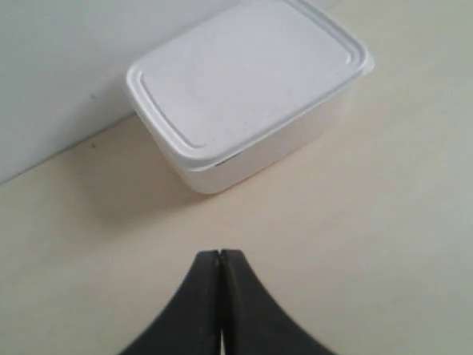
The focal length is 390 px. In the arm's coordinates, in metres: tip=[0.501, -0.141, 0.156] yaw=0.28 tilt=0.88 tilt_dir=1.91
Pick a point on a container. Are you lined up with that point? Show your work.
Container: at (249, 79)
Spot straight below the gripper: (235, 351)
Gap right in the image ≈ 0.018 m
Gap up in the image ≈ 0.202 m
Image right, in the arm's axes = (cos(yaw), sin(yaw)) = (cos(0.28), sin(0.28)) = (0.961, 0.276)
Image up, in the arm's axes = (-sin(yaw), cos(yaw)) = (-0.276, 0.961)
Move = gap right × image right + gap up × image up = 0.018 × (0.961, 0.276) + 0.202 × (-0.276, 0.961) = (-0.038, 0.199) m
Target = tip + move = (0.501, -0.141) + (-0.038, 0.199) = (0.463, 0.058) m
Distance to move = √((-0.038)² + 0.199²) = 0.203 m
Lined up (within 0.02 m)? 0.203 ≥ 0.02, so no
